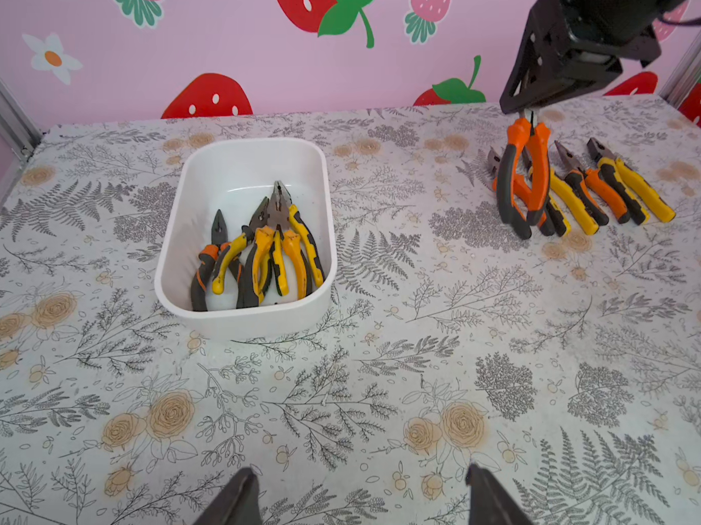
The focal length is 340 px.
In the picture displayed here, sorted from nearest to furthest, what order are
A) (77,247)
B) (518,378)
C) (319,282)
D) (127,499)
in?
(127,499) < (518,378) < (319,282) < (77,247)

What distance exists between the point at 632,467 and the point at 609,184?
35.6cm

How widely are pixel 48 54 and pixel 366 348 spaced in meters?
0.59

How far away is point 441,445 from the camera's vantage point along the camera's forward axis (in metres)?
0.27

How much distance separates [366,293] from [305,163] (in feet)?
0.60

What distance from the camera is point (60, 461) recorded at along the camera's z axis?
27.9cm

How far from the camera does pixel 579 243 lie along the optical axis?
1.313 feet

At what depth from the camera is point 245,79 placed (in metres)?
0.58

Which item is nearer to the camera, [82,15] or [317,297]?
[317,297]

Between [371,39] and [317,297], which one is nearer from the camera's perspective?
[317,297]

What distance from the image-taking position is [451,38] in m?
0.58

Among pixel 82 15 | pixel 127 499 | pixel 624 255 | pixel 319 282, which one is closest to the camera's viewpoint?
pixel 127 499

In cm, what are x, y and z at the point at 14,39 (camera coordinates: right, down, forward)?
(-44.8, -28.0, 51.1)

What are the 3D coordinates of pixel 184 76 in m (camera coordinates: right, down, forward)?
(-0.254, -0.267, 0.566)

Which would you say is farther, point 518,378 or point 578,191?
point 578,191

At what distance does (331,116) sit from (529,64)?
1.150ft

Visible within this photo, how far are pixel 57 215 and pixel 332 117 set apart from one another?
1.280 ft

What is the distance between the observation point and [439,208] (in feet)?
1.44

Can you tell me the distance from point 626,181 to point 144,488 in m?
0.65

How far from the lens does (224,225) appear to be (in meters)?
0.42

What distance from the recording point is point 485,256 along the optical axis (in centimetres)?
38.8

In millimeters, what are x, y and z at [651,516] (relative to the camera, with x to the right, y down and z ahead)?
(231, 182, 235)

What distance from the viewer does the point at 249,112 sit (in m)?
0.61
